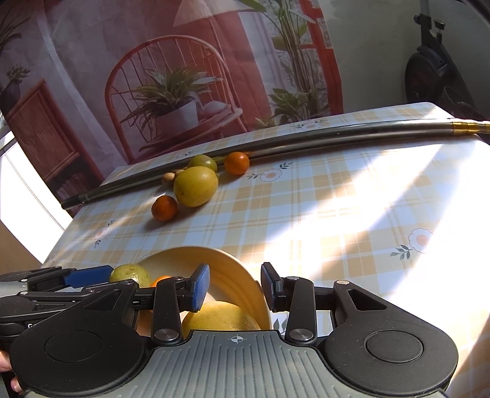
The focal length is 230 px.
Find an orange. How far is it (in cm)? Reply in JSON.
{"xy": [237, 162], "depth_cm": 33.3}
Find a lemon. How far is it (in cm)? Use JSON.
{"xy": [196, 184], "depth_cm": 29.4}
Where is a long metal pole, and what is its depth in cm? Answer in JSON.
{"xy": [422, 129], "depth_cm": 25.1}
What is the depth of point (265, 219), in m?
0.263
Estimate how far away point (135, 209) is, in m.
0.391
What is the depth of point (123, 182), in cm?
45.7
